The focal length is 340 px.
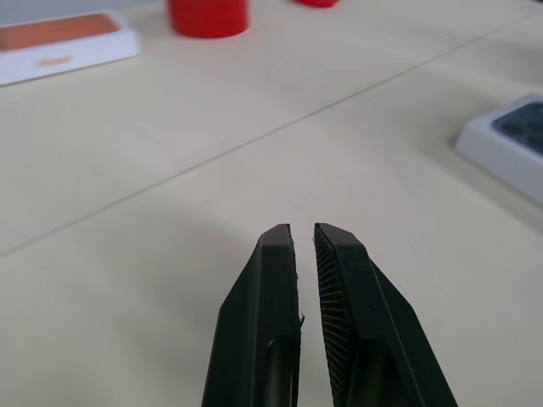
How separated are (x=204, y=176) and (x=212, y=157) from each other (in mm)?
24

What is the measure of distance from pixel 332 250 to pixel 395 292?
0.052 feet

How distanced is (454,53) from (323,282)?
43.2 centimetres

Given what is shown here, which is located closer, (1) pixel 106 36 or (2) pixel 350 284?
(2) pixel 350 284

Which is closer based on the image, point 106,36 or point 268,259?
point 268,259

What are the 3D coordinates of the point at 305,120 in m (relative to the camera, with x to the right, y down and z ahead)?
(0.030, -0.075, 0.297)

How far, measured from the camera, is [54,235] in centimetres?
20.5

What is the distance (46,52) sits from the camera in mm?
340

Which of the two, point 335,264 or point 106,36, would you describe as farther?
point 106,36

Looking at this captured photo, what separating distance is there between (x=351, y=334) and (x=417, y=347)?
0.012 meters

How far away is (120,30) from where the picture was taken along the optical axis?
0.370 meters

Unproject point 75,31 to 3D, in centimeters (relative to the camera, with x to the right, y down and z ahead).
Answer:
(-21.4, -18.9, 36.1)

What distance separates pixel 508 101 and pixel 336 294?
350 mm

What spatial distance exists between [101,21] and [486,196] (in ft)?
1.421

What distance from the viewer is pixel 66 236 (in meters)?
0.204

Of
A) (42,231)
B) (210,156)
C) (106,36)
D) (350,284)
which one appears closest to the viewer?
(350,284)

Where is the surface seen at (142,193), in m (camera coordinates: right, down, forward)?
(-0.089, -0.008, 0.231)

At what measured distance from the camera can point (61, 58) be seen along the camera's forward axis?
35.1 centimetres

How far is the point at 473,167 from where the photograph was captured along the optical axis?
10.09 inches

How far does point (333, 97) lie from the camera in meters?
0.325

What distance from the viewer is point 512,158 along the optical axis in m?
0.233

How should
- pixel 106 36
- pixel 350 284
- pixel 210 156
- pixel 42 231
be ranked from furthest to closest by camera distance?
1. pixel 106 36
2. pixel 210 156
3. pixel 42 231
4. pixel 350 284

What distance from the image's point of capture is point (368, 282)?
0.220ft
